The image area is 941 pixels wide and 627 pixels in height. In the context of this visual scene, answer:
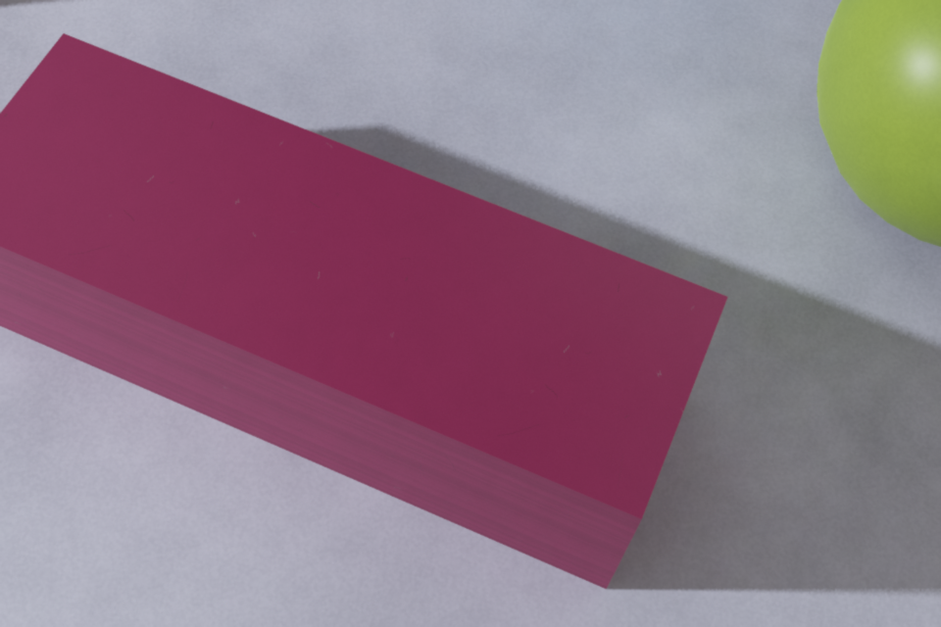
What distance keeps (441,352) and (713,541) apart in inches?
2.69

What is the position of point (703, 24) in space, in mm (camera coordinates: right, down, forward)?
(56, -70, 323)

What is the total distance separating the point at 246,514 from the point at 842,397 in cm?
12.2

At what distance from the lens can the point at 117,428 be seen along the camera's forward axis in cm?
26.0

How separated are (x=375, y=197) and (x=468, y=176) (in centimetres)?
5.2

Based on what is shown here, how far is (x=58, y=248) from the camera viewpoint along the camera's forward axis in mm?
237

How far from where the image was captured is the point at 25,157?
246 mm

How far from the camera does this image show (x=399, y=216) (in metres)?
0.24

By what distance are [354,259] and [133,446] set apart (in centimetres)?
5.9

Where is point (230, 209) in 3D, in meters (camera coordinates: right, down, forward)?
(-0.044, -0.019, 0.243)

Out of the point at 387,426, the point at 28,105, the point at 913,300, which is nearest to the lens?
the point at 387,426

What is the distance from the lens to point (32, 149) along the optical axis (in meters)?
0.25

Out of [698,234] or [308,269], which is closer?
[308,269]

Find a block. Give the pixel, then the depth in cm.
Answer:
(344, 307), 23.5 cm

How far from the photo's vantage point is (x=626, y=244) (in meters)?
0.29

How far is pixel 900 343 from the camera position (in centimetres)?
28.2

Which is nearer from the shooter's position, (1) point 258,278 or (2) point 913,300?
(1) point 258,278

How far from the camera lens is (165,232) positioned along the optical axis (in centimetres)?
24.0
